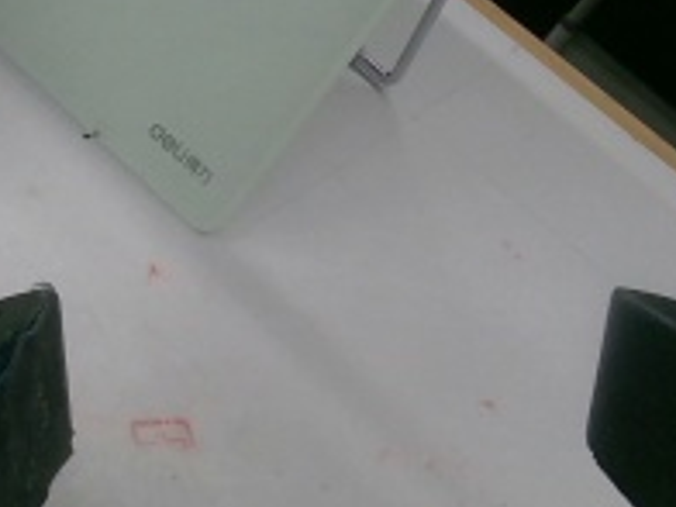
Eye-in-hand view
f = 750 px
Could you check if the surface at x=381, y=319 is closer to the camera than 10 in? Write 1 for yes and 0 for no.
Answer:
1
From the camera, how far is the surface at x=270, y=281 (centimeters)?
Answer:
About 20.6 cm.
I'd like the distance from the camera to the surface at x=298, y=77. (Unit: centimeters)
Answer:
About 18.1 cm.
